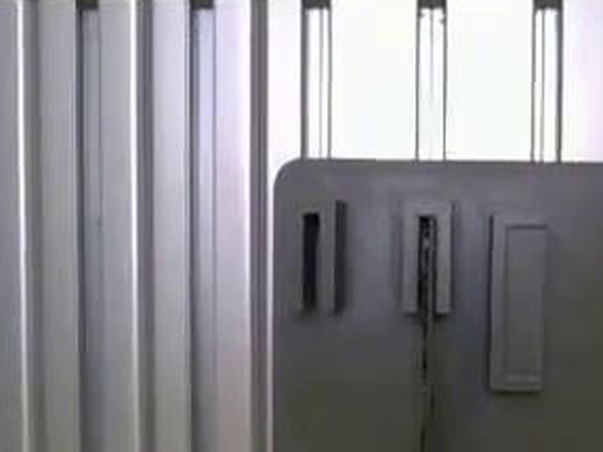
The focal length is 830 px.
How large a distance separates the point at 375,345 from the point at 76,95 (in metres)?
0.136

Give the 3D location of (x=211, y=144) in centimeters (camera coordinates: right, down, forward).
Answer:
(-3.1, -2.8, 29.8)

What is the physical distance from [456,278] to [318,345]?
5.2cm

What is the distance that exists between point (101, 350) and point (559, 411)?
160 mm

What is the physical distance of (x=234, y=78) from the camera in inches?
11.67

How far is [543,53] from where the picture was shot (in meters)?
0.282

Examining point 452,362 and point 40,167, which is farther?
point 40,167

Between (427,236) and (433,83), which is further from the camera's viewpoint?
(433,83)

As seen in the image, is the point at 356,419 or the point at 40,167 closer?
the point at 356,419

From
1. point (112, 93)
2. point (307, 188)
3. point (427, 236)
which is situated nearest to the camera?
point (427, 236)

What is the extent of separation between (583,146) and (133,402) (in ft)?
0.589

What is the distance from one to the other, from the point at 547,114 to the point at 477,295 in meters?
0.067

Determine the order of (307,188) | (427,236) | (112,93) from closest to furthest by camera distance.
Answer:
(427,236), (307,188), (112,93)

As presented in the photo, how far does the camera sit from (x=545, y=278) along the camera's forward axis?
26.5 cm

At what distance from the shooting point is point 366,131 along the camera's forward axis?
288 mm

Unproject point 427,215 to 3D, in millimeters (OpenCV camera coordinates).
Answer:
(39, -3, 253)

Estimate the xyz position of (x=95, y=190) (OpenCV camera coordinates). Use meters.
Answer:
(-0.071, -0.012, 0.303)

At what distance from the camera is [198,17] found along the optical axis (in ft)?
0.993

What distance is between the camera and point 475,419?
0.881ft

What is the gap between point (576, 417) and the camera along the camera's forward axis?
0.263 meters

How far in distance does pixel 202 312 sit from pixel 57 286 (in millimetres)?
52

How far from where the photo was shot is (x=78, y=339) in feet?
0.983

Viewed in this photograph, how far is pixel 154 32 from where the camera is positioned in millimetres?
301
